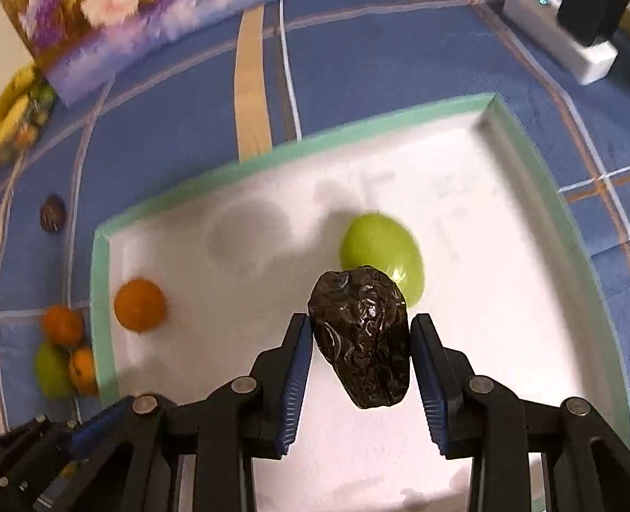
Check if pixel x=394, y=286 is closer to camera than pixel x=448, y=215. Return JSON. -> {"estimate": true}
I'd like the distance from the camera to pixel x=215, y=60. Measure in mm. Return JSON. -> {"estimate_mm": 262}
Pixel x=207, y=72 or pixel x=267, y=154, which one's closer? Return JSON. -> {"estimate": "pixel x=267, y=154"}
